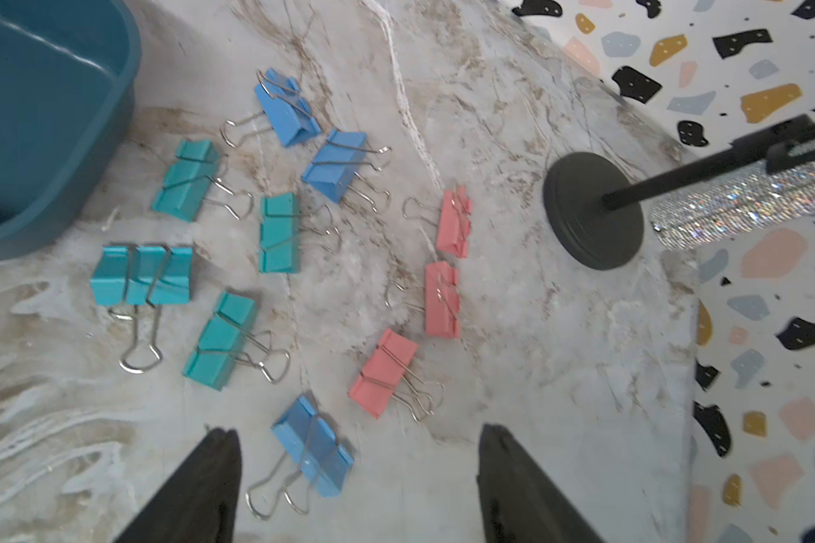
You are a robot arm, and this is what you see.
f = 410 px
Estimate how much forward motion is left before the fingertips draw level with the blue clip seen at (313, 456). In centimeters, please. roughly 9.4 cm
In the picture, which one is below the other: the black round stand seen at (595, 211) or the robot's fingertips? the robot's fingertips
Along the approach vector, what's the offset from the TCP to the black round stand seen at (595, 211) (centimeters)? roughly 28.4 cm
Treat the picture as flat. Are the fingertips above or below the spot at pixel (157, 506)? above
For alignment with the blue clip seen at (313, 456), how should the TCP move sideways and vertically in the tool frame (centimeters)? left by 2.9 cm, down by 13.9 cm
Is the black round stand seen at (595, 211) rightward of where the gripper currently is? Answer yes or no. yes
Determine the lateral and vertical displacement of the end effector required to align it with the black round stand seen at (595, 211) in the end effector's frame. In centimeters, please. right by 21.7 cm, down by 8.2 cm
